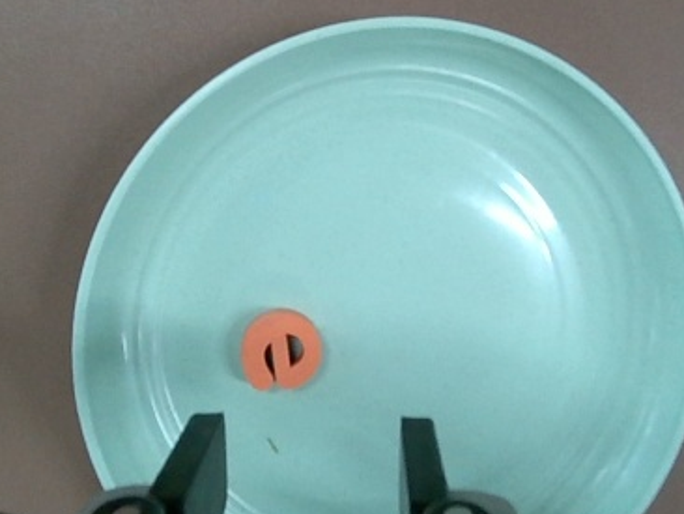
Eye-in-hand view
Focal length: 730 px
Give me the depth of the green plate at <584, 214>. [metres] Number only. 0.240
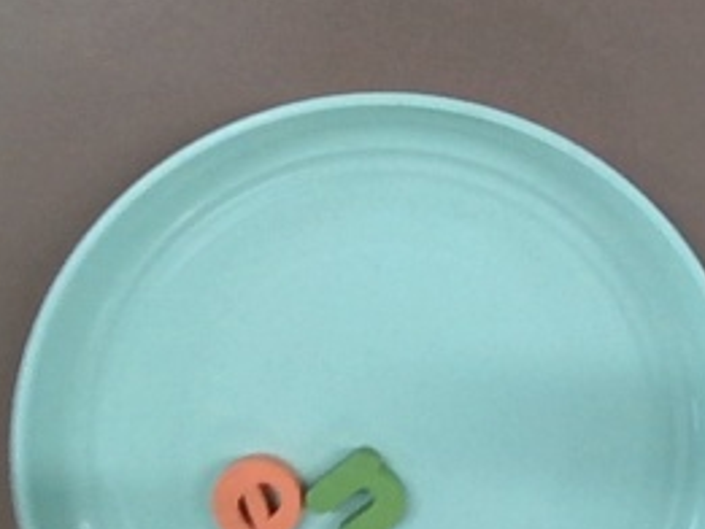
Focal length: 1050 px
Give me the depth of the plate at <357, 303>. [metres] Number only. 0.291
